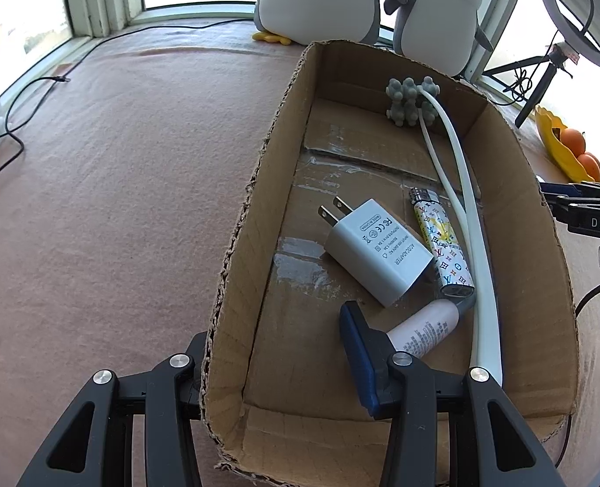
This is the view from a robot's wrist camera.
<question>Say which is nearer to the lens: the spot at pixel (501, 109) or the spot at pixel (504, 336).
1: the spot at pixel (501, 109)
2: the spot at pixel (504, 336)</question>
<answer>2</answer>
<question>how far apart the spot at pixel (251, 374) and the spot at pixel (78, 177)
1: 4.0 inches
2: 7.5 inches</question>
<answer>2</answer>
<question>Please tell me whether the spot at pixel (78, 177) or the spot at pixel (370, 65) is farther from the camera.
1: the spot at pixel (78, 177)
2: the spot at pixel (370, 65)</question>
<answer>2</answer>
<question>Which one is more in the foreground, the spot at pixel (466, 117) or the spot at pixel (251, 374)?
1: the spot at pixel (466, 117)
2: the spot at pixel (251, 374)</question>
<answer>2</answer>
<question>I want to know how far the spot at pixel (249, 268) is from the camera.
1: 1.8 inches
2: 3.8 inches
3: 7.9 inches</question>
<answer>2</answer>
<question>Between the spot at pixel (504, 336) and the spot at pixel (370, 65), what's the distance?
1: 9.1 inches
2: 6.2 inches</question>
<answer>1</answer>
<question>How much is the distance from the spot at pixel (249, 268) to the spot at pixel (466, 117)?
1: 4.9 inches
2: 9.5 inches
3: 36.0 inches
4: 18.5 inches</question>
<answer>2</answer>
